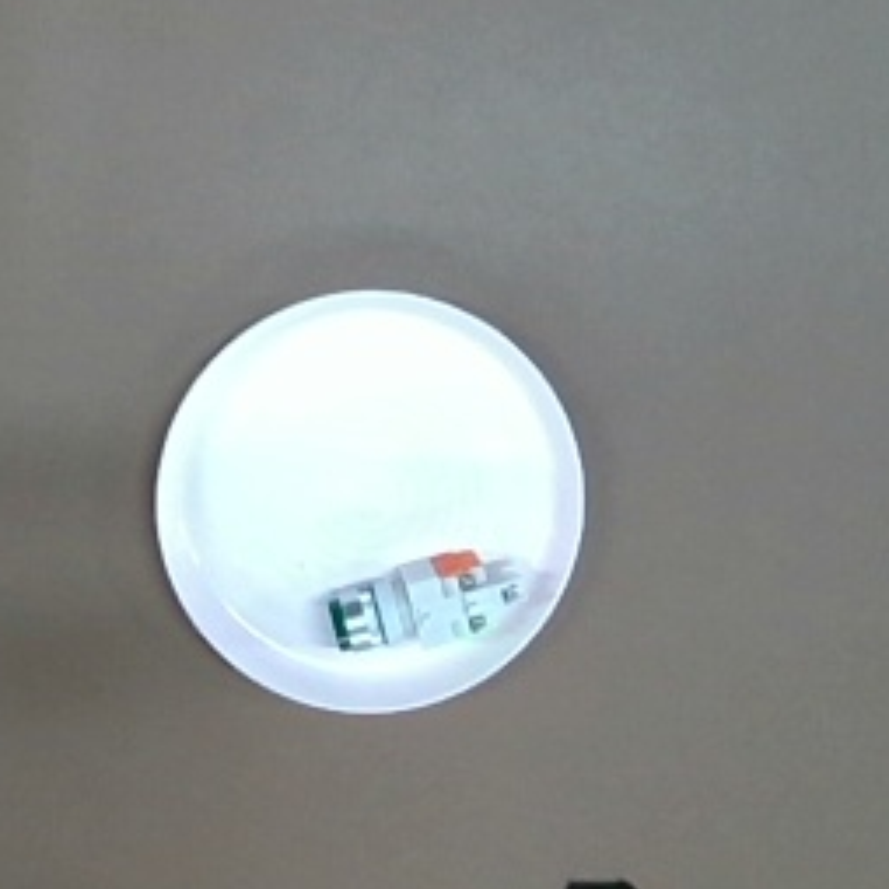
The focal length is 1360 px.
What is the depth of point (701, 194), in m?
0.59
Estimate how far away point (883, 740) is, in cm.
61.4
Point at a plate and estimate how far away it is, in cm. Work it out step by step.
Location: (337, 449)
Edge pixels: (155, 502), (582, 502)
Apparent size = 582 - 155 = 427 px
Actual size ≈ 18.6 cm
Depth = focal length * actual size / apparent size = 1360 * 18.6 / 427 = 59.2 cm
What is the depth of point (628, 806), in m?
0.62
